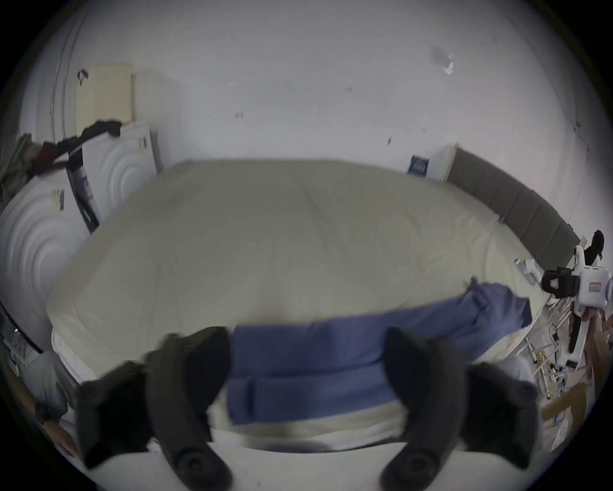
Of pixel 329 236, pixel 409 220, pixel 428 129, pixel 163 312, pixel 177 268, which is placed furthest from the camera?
pixel 428 129

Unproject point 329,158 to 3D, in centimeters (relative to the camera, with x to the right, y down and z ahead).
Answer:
(14.6, -56.6, 107.9)

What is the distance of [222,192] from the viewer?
67.5 centimetres

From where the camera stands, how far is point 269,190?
2.281ft

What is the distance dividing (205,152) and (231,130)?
23.2cm

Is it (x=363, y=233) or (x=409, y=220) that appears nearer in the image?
(x=363, y=233)

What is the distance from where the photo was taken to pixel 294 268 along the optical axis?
0.385 meters

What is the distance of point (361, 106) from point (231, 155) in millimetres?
879

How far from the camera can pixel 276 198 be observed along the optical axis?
0.648m

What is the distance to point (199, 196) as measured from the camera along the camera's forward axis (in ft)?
2.100

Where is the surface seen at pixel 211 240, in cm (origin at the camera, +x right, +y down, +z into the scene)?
(-24.8, -1.5, 43.3)

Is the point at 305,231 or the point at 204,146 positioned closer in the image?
the point at 305,231

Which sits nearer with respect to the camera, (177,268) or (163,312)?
(163,312)

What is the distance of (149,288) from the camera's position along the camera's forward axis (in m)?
0.288

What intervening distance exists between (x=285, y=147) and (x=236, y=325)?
3.469 ft

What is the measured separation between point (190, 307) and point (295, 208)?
435 mm

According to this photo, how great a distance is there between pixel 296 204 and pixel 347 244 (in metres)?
0.251

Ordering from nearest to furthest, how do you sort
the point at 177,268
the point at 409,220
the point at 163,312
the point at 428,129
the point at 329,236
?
1. the point at 163,312
2. the point at 177,268
3. the point at 329,236
4. the point at 409,220
5. the point at 428,129

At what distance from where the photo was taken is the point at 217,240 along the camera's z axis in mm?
433

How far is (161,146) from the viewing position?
871mm

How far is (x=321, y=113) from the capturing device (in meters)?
0.899

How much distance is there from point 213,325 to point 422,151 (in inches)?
60.41

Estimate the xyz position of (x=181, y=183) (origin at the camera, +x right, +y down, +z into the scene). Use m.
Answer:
(-0.640, -0.318, 0.751)
